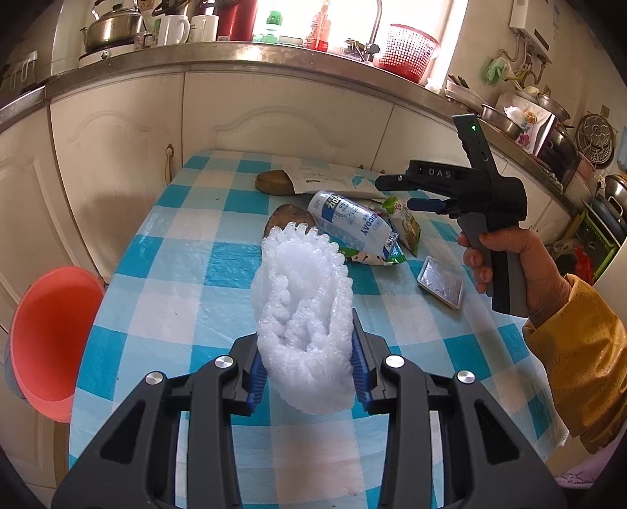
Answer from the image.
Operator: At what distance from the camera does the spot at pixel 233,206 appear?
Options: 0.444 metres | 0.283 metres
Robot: 0.283 metres
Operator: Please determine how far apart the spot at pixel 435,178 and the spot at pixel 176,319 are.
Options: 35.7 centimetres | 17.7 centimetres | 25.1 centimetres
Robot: 25.1 centimetres
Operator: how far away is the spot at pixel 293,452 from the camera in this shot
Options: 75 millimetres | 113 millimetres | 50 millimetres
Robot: 113 millimetres
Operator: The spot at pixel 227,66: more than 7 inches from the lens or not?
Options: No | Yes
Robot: Yes
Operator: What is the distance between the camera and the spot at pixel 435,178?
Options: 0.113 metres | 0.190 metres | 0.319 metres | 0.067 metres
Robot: 0.190 metres
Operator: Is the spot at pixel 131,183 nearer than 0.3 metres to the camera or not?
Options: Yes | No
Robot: No
